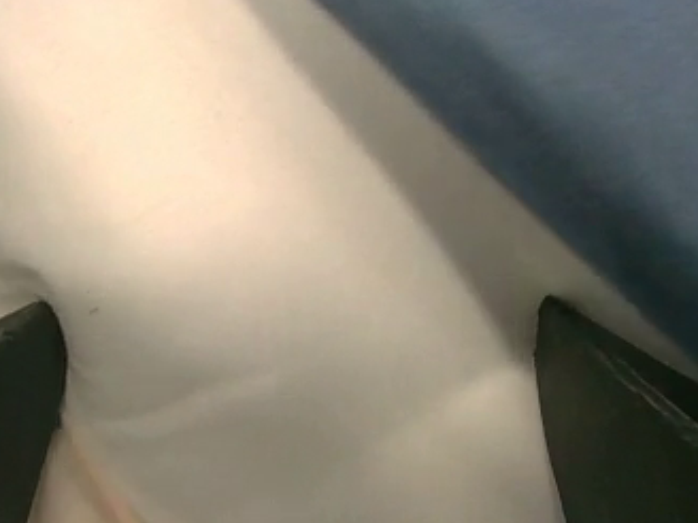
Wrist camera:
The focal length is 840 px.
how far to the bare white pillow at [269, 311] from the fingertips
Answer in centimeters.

1.6

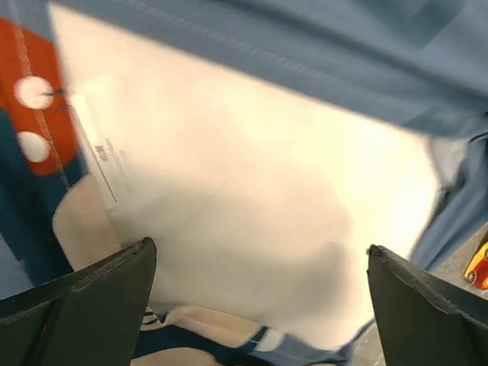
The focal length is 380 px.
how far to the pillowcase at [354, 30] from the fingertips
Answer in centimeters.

9.0

